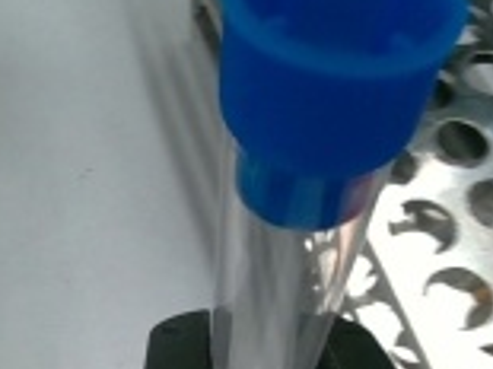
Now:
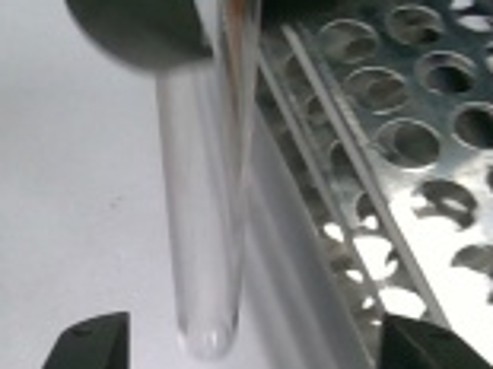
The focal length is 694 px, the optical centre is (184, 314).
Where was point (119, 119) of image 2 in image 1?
[89, 93]
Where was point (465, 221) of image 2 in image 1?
[408, 179]
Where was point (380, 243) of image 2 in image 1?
hidden
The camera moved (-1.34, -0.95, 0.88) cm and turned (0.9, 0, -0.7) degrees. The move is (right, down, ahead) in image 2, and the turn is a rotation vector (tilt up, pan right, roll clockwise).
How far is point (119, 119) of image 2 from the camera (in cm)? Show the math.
Same point in image 1: (89, 93)
Lens distortion: small
Without the rotation = (89, 93) rotated by (-0.9, 0, 0.7) degrees = (92, 104)
Parallax in x = 92 - 119 = -27 px
Pixels from centre = 92 - 184 = -92 px
Depth = (focal length × move right - pixels from centre × move ahead) / parallax = (694 × (-1.34) - (-92) × 0.88) / (-27) = (-929.96 - (-80.96)) / (-27) = -849 / (-27) = 31.4 cm
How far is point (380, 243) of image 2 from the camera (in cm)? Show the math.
Same point in image 1: hidden, so can't triangulate
Estimated depth ≈ 21.0 cm
